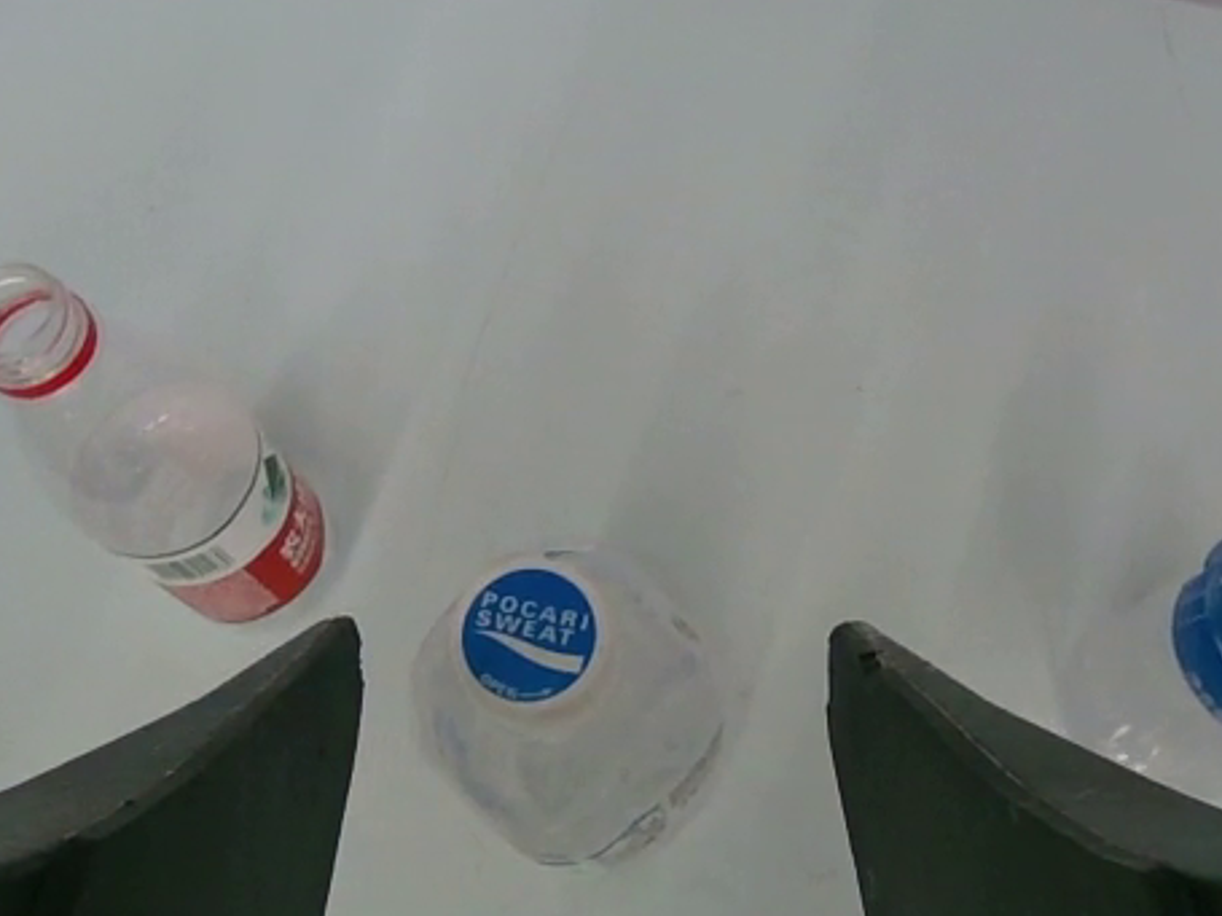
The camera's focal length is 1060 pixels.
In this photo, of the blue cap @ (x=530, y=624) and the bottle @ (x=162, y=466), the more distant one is the bottle.
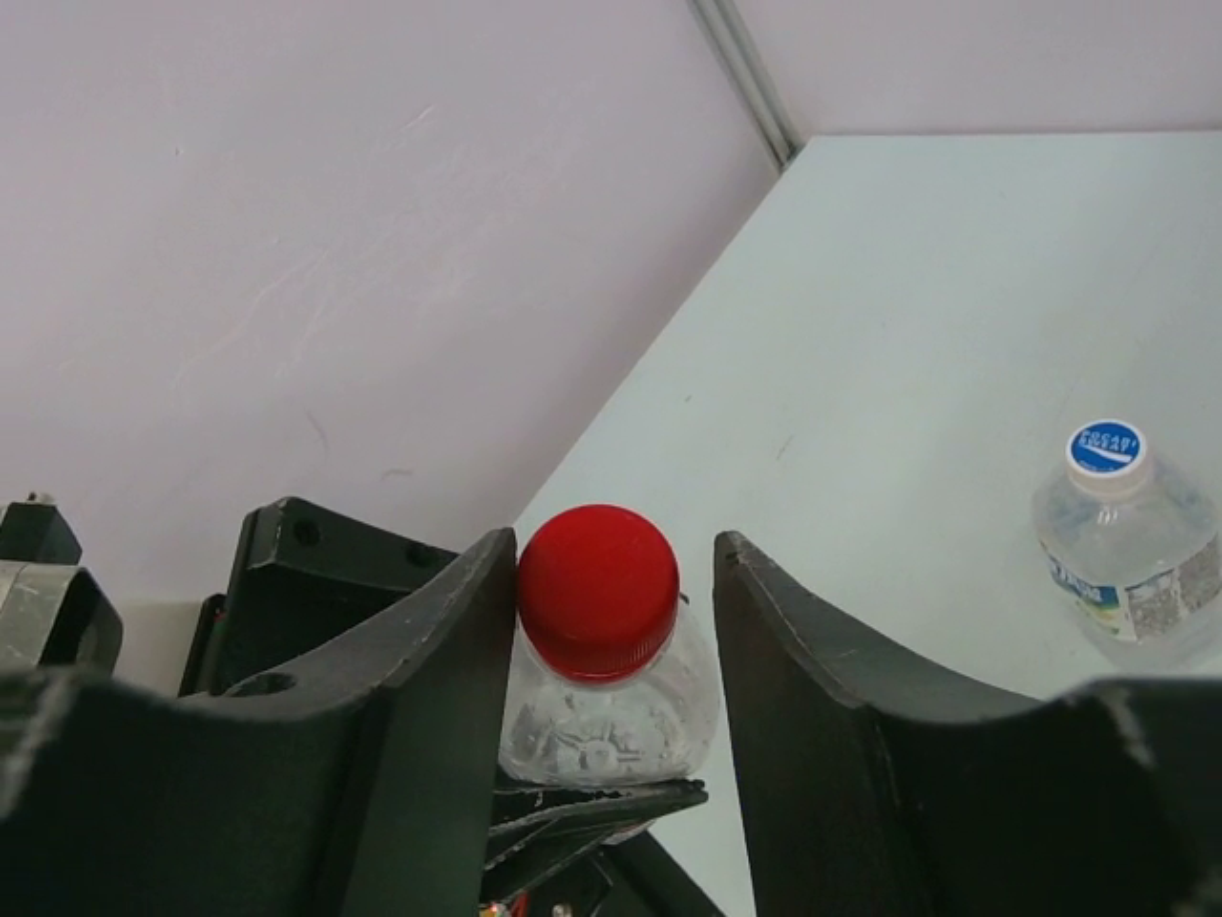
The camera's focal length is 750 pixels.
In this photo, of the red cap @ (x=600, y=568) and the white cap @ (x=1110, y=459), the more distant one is the white cap.
